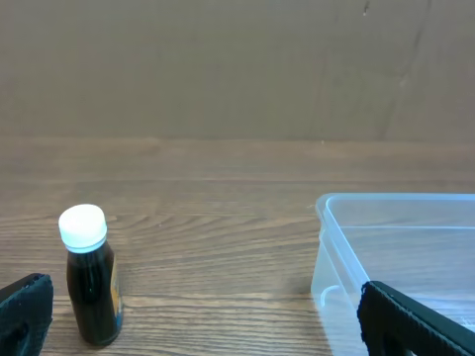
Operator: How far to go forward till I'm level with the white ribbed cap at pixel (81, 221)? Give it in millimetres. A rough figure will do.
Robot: 109 millimeters
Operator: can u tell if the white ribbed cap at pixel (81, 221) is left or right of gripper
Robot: left
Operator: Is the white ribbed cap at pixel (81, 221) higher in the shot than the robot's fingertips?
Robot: yes
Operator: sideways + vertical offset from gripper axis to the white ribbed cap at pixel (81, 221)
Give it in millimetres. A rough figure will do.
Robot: left: 82 millimeters, down: 47 millimeters
